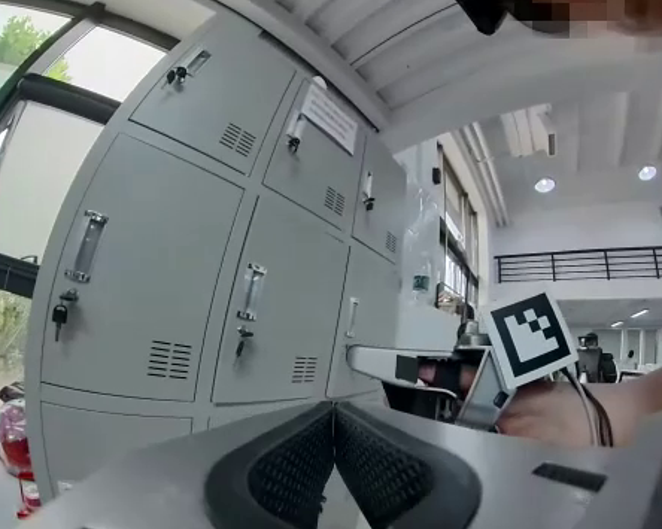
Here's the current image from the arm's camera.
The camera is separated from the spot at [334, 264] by 0.590 meters.
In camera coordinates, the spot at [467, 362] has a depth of 0.151 meters.
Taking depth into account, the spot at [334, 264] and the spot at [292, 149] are 0.310 meters apart.
